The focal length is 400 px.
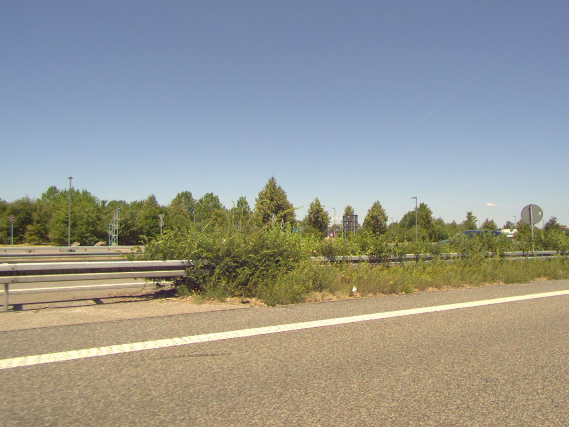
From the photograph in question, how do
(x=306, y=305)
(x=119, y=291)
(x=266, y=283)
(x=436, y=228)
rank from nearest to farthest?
(x=306, y=305) < (x=266, y=283) < (x=119, y=291) < (x=436, y=228)

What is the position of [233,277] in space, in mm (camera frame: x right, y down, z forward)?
(-1018, 1221, 7883)

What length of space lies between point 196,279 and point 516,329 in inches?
229

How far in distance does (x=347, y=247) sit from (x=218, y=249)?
3.62 m

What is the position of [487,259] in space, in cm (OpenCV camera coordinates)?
(624, 136, 1252)

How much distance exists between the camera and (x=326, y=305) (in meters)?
7.17

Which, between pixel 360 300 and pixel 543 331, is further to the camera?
pixel 360 300

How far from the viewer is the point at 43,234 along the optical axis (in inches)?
1655

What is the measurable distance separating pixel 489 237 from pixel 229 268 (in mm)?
9572

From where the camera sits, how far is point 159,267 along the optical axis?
25.1 ft

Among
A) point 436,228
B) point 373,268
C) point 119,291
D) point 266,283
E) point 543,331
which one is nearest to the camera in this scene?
point 543,331

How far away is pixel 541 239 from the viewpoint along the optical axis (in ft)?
52.5

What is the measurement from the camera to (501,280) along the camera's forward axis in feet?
36.1

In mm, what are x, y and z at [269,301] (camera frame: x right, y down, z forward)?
(-286, 1552, 7333)

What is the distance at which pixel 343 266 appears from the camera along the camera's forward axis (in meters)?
9.46

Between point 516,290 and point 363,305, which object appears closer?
point 363,305

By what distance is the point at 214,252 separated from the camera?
26.4 feet

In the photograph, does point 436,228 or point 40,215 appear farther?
point 436,228

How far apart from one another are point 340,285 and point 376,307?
1433 mm

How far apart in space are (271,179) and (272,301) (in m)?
48.1

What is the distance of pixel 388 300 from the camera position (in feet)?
26.0

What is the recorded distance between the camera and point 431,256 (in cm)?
1151

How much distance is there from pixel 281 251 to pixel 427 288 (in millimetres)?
3674
